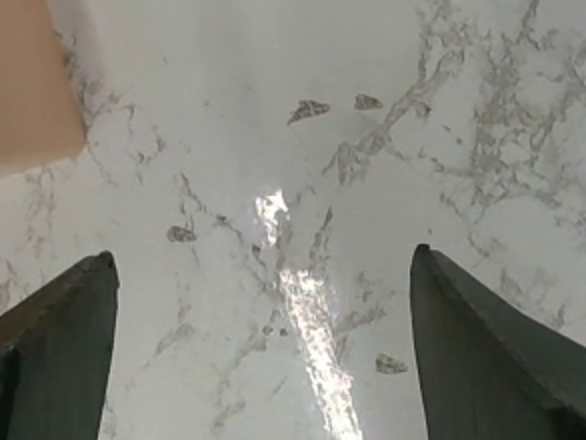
* **the spot at pixel (287,259) or the spot at pixel (59,349) farther away:** The spot at pixel (287,259)
* **the spot at pixel (315,243) or the spot at pixel (47,345) farther away:** The spot at pixel (315,243)
* **camera depth of the spot at pixel (27,63):** 10in
* **the spot at pixel (431,49) camera distance:** 10in
* **the spot at pixel (407,159) distance from viewpoint:** 10in
